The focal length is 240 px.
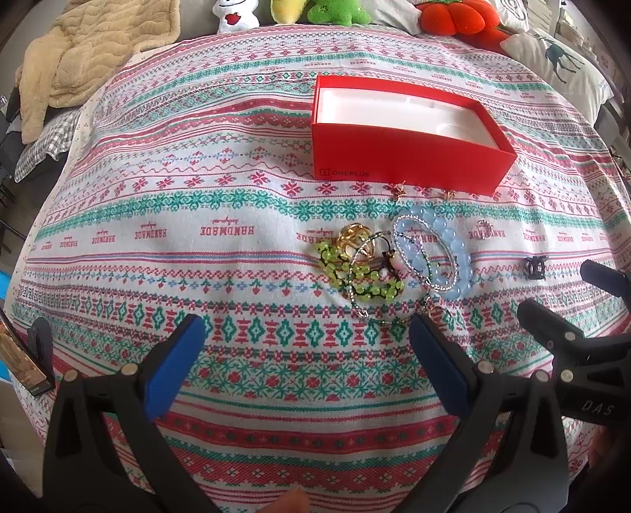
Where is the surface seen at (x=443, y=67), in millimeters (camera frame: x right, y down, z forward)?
(246, -322, 287)

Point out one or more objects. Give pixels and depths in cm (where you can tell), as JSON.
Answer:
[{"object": "pale blue bead bracelet", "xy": [454, 256]}, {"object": "green bead bracelet", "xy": [367, 284]}, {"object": "beige blanket", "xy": [78, 47]}, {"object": "small black hair clip", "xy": [535, 267]}, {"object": "open red box", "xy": [406, 154], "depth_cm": 16.2}]

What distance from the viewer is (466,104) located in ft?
0.592

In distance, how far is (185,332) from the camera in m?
0.088

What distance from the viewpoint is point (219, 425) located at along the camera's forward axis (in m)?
0.105

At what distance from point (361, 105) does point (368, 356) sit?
0.203m

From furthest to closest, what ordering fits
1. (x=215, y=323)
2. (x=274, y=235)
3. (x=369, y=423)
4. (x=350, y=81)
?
(x=350, y=81), (x=274, y=235), (x=215, y=323), (x=369, y=423)

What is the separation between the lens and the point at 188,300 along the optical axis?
0.489 feet

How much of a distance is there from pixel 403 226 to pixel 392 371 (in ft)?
0.339

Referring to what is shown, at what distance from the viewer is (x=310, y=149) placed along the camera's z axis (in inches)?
8.66

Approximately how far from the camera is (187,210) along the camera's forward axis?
0.551 ft

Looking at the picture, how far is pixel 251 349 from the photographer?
13.3cm

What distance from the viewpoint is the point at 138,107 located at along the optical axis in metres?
0.273

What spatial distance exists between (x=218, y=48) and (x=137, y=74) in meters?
0.207

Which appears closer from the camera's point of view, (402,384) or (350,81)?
(402,384)

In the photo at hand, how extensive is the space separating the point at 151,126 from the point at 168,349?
0.320 meters

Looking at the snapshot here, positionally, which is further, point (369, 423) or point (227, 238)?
point (227, 238)

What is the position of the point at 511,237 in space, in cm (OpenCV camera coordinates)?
(18.3, -1.0, 15.8)
